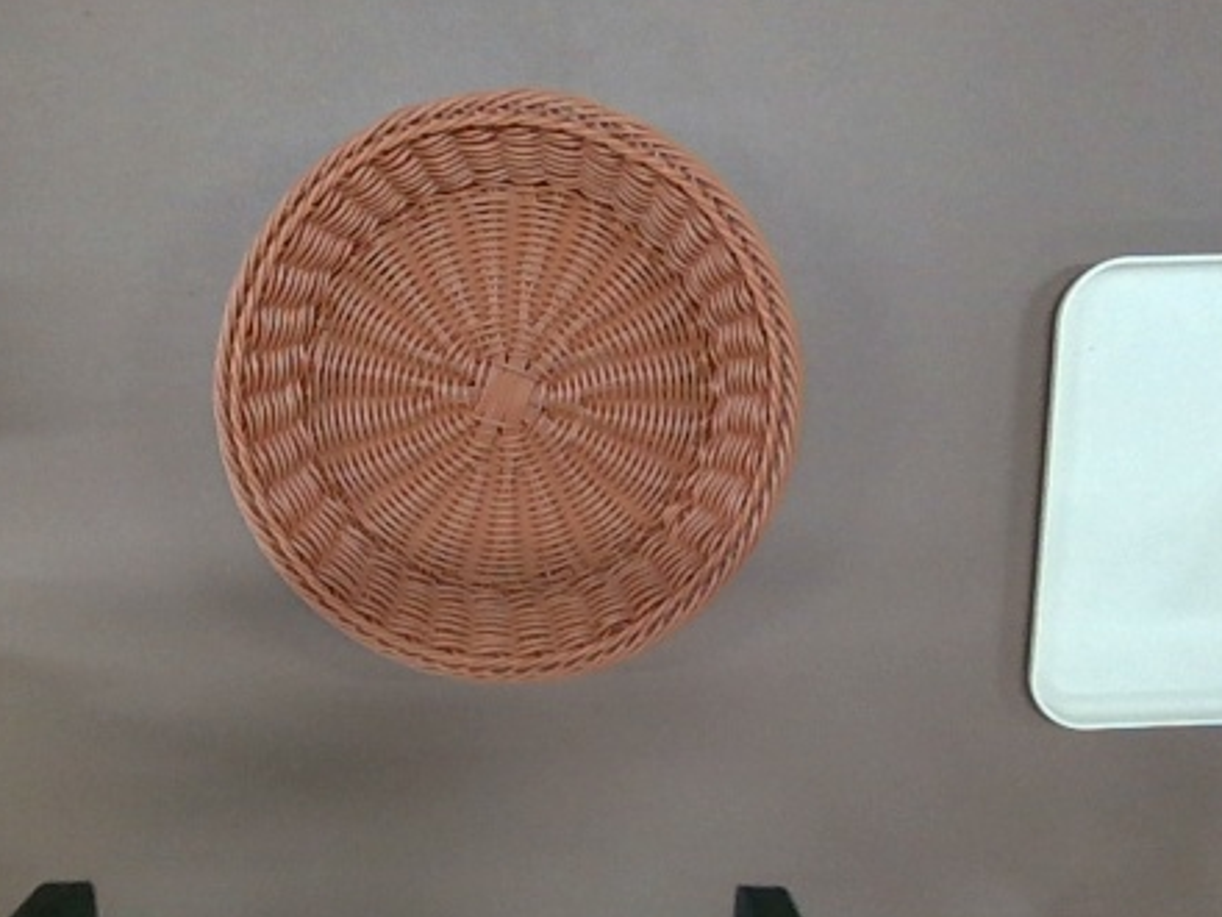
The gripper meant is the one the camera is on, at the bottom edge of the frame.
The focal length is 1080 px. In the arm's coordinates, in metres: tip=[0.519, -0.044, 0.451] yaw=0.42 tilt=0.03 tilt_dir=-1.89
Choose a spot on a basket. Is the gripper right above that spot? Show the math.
Basket: pixel (506, 382)
Spot straight below the gripper: (492, 504)
Error right in the image: about 0.010 m
Error up in the image: about 0.066 m
Image right, in the arm's axes = (cos(yaw), sin(yaw)) = (cos(0.42), sin(0.42)) = (0.913, 0.408)
Image up, in the arm's axes = (-sin(yaw), cos(yaw)) = (-0.408, 0.913)
Move = error right * image right + error up * image up = 0.010 * (0.913, 0.408) + 0.066 * (-0.408, 0.913) = (-0.018, 0.064) m
Target = tip + move = (0.519, -0.044) + (-0.018, 0.064) = (0.501, 0.020) m
Length of the move = sqrt((-0.018)^2 + 0.064^2) = 0.066 m
Lined up (within 0.02 m)? 0.066 >= 0.02, so no
